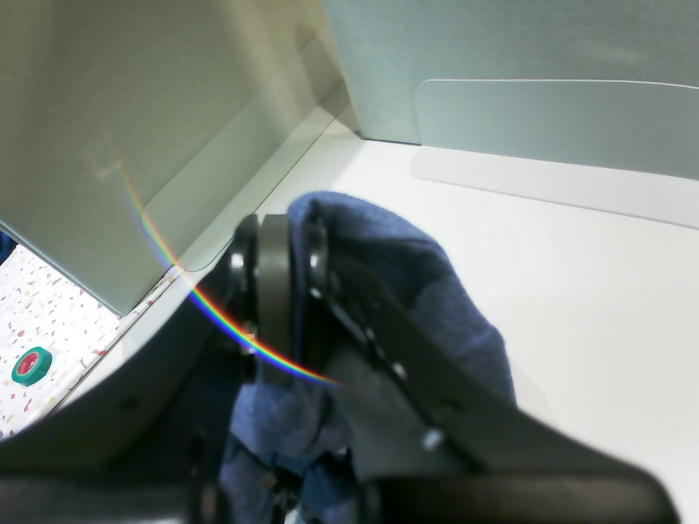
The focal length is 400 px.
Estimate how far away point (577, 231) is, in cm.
39.1
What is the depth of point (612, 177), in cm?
40.2
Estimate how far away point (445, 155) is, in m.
0.51
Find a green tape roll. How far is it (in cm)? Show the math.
Pixel: (30, 370)
Edge pixels: (17, 381), (47, 351)
Size in the image = √((47 - 17)² + (381 - 351)²) = 42 px
Physical size ≈ 5.6 cm
Distance = focal length × physical size / size in the image = 400 × 5.6 / 42 = 53.3 cm
